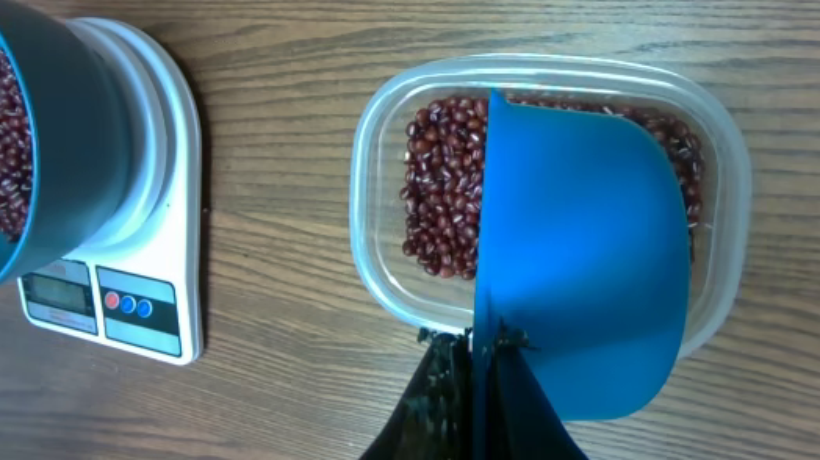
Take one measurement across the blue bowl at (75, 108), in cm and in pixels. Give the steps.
Physical size ≈ 12.4 cm
Edge pixels: (61, 24), (61, 257)
Apparent size = 257 - 24 = 233 px
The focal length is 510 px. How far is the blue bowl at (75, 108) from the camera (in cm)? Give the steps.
Depth = focal length · physical size / apparent size = 510 · 12.4 / 233 = 27.1 cm
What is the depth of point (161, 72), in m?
0.307
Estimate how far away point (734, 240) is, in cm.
18.6
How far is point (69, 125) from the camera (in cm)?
24.4
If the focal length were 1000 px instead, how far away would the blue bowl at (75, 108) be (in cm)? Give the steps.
Depth = focal length · physical size / apparent size = 1000 · 12.4 / 233 = 53.2 cm
